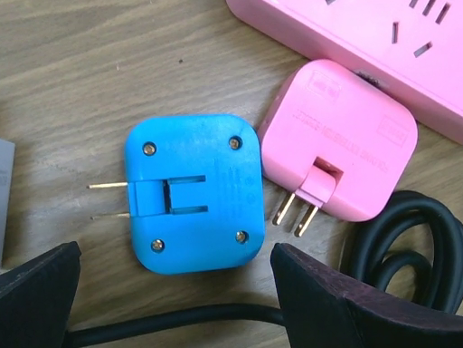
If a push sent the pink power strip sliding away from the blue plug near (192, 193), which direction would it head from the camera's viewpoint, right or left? right
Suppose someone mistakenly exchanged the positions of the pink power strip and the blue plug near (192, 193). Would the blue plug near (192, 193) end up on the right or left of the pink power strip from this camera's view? right
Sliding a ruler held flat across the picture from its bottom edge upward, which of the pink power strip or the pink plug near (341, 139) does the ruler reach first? the pink plug
